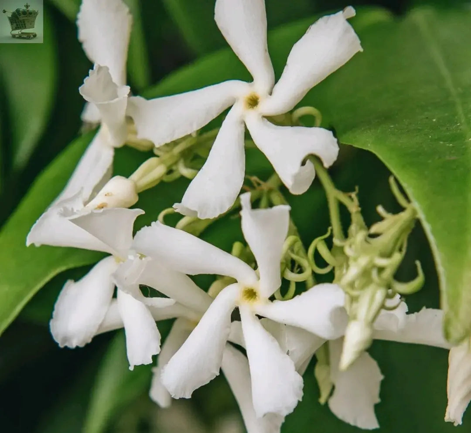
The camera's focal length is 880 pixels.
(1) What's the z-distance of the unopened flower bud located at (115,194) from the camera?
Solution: 10.4 centimetres
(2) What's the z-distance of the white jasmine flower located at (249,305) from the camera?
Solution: 9.9 centimetres
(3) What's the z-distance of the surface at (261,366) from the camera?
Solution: 9.5 centimetres
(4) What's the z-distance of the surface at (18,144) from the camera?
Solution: 13.8 centimetres
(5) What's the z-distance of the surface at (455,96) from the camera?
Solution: 10.5 centimetres
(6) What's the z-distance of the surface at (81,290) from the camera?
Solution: 10.8 centimetres
